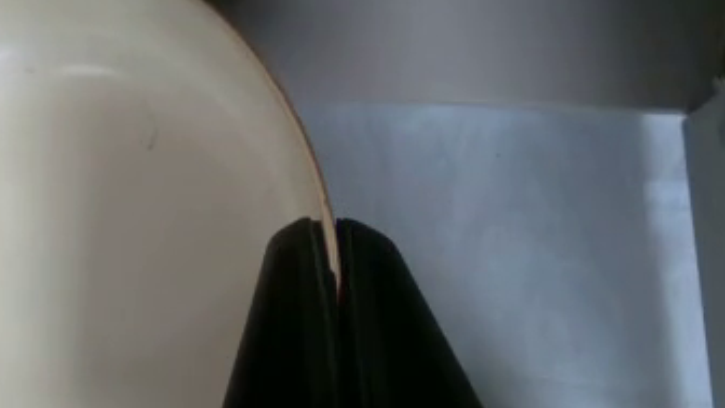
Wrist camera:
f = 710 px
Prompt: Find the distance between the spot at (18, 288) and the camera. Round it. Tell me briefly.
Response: Roughly 0.16 m from the viewpoint.

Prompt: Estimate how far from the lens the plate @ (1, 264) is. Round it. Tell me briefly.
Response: Around 0.16 m.

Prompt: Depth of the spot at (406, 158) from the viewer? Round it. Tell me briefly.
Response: The depth is 0.73 m.

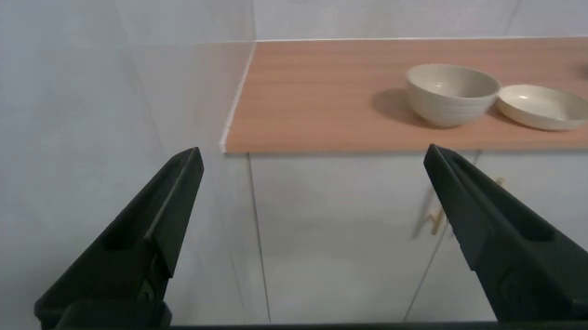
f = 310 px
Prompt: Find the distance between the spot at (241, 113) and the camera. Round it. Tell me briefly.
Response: Roughly 0.55 m from the viewpoint.

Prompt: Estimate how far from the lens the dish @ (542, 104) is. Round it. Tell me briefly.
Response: Around 0.57 m.

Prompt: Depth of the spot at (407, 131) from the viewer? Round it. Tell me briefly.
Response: The depth is 0.50 m.

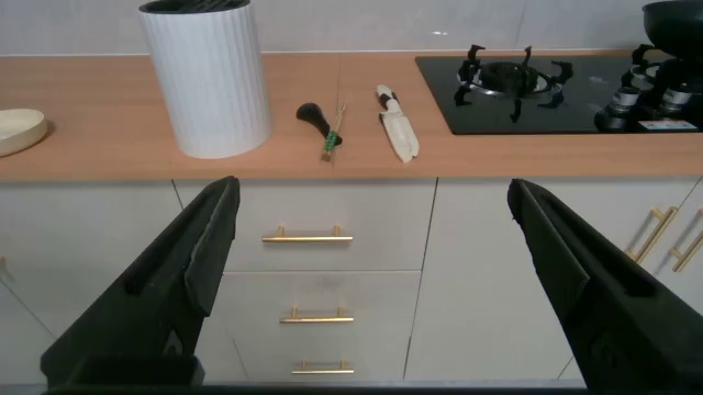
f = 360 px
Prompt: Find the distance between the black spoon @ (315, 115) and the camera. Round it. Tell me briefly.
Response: Roughly 0.58 m from the viewpoint.

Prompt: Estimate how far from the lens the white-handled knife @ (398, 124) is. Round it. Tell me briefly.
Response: Around 0.57 m.

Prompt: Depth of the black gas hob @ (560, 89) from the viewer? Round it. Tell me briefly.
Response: The depth is 0.70 m.

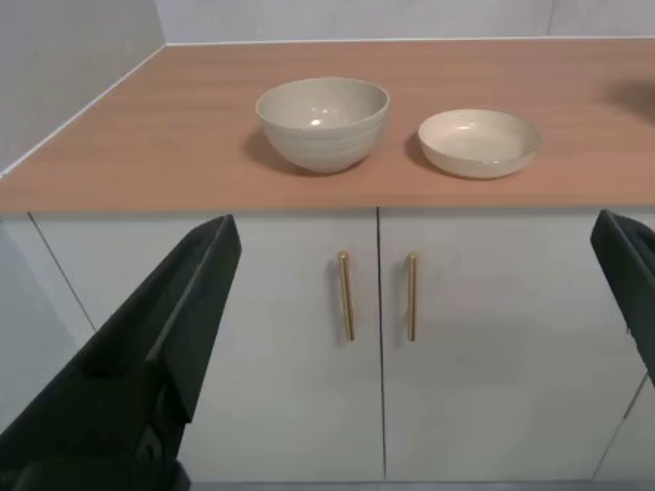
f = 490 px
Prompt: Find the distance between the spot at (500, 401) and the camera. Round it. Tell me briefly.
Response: Roughly 0.73 m from the viewpoint.

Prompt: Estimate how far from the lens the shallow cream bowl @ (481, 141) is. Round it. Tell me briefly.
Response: Around 0.57 m.

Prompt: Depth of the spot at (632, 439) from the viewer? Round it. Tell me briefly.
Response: The depth is 0.77 m.

